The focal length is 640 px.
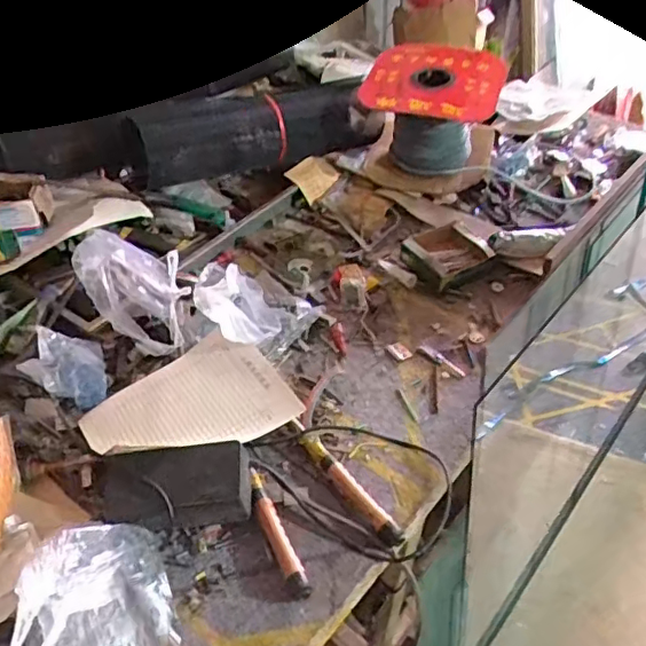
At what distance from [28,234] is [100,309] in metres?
0.221

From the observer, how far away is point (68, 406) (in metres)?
0.897

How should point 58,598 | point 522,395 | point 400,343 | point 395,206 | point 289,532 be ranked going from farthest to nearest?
point 522,395 → point 395,206 → point 400,343 → point 289,532 → point 58,598

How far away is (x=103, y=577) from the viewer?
0.656 metres

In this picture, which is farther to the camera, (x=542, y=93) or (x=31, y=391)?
(x=542, y=93)

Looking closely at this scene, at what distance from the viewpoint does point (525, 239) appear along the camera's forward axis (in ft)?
3.769

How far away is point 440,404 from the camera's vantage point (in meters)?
0.934

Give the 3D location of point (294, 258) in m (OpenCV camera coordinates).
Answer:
(-0.051, -0.118, 1.167)

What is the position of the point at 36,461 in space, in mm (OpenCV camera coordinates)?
(-375, 180, 835)

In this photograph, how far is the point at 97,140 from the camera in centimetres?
121.9

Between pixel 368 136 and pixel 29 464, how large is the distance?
3.079 feet

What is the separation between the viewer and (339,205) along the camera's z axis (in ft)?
4.128

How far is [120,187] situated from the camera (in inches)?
46.01

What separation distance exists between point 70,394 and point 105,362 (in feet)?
0.339

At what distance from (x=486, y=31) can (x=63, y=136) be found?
4.349 feet

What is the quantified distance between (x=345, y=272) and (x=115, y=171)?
1.675ft

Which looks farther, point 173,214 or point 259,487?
point 173,214

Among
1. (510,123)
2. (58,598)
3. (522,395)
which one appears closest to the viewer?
(58,598)

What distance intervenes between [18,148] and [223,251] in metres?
0.446

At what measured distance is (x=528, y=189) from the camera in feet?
4.345

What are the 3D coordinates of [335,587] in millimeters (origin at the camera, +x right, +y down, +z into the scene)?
(14, 303, 732)

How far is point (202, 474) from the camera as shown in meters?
0.756

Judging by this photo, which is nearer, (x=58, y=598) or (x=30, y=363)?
(x=58, y=598)
